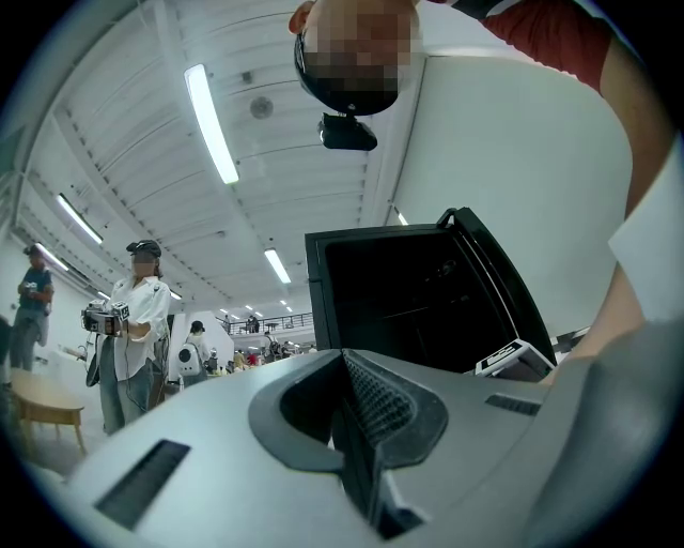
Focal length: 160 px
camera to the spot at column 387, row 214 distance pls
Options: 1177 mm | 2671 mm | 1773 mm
2671 mm
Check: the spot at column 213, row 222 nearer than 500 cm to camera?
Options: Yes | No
Yes
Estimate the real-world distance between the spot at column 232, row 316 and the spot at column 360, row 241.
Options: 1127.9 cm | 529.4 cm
529.4 cm
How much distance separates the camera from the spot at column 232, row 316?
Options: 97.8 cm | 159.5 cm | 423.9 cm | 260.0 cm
423.9 cm
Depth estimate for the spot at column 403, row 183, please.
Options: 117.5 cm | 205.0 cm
205.0 cm
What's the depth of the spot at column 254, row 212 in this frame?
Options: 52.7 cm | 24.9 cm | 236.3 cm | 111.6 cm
236.3 cm
